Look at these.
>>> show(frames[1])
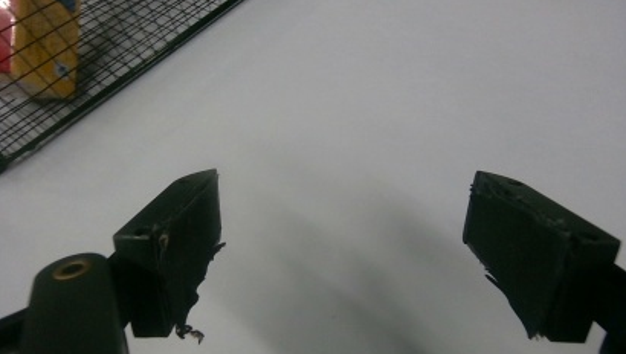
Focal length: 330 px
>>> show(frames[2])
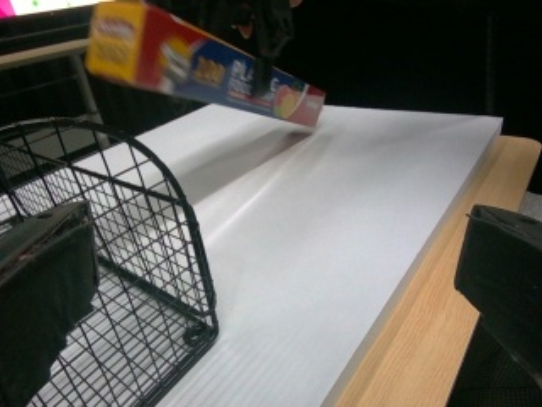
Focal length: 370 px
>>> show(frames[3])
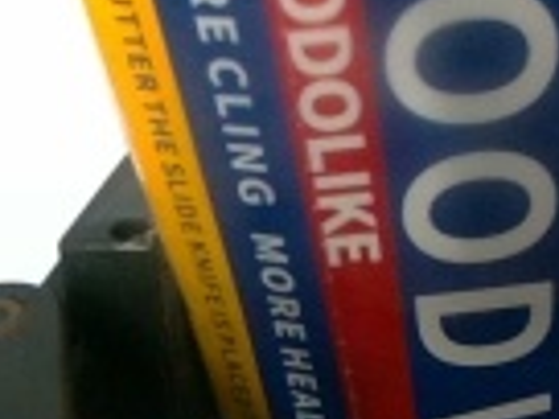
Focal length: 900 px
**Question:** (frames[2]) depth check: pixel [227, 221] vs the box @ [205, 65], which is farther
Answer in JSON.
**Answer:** {"estimate": "pixel [227, 221]"}

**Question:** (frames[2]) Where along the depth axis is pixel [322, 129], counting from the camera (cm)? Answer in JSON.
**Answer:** {"estimate_cm": 55.6}

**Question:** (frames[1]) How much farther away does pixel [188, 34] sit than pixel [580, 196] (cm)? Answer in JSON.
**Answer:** {"estimate_cm": 10.1}

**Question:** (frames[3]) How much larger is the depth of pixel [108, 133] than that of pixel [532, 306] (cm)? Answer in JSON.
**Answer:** {"estimate_cm": 13.8}

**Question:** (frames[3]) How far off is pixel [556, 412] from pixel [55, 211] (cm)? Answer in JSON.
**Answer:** {"estimate_cm": 15.5}

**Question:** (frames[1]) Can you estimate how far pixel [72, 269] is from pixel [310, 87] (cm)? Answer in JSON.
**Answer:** {"estimate_cm": 21.0}

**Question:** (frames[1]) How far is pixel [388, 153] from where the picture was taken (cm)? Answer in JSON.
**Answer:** {"estimate_cm": 21.2}

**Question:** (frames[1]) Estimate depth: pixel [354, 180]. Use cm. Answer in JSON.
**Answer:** {"estimate_cm": 20.3}

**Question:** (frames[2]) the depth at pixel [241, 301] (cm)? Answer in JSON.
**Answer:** {"estimate_cm": 26.8}

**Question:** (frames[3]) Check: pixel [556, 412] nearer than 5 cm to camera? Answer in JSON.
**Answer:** {"estimate": false}

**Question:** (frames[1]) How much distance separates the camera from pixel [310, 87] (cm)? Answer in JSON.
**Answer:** {"estimate_cm": 24.9}

